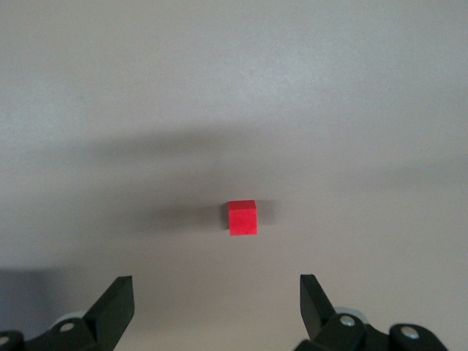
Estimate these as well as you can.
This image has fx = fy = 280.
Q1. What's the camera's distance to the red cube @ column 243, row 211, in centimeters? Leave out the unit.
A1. 35.0

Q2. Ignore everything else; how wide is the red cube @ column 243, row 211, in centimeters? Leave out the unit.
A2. 3.4

